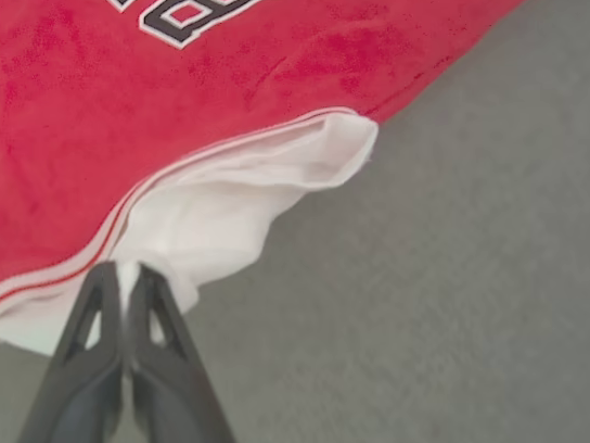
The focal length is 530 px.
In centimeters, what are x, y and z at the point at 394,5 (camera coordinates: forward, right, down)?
(25.8, 4.5, -10.1)

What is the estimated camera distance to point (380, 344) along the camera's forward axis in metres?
0.221

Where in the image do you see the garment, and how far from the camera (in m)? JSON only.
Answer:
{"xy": [136, 62], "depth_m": 0.229}

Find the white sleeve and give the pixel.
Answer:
(244, 186)

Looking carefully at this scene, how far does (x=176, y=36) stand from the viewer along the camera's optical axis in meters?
0.237

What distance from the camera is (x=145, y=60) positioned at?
23.1cm

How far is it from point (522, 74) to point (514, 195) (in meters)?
0.062

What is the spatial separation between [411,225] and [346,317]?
0.048m

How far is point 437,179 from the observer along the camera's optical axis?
0.809 feet

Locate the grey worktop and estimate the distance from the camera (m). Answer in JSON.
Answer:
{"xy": [473, 334], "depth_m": 0.227}

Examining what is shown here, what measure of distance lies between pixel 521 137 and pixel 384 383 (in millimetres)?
123

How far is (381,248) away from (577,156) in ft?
0.307

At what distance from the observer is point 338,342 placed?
219mm

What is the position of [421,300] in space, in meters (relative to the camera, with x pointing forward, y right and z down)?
(0.228, 0.047, 0.030)

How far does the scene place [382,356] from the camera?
0.721 feet

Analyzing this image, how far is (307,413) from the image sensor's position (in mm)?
210

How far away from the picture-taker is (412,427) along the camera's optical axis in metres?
0.214
